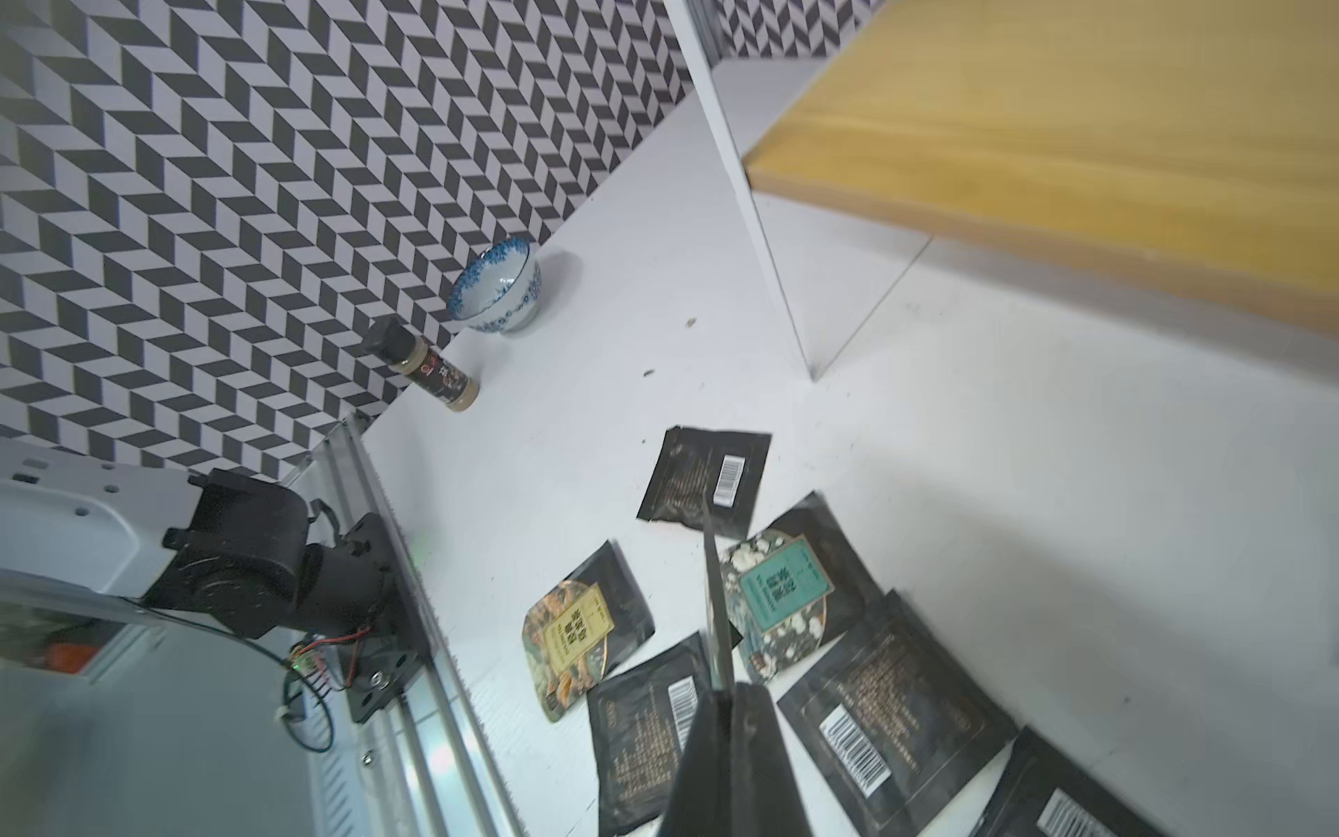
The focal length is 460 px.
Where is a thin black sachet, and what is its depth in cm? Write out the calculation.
Position in the image: (899, 727)
Edge pixels: (827, 781), (956, 663)
Span in the image = √((956 − 827)² + (781 − 663)²) = 175 px
True span ≈ 8.4 cm
Depth = focal length × true span / span in the image = 460 × 8.4 / 175 = 22.1 cm
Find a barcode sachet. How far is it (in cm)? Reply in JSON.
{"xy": [839, 727], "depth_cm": 24.0}
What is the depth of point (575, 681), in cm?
30.2
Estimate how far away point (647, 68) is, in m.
0.655
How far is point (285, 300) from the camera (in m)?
0.521
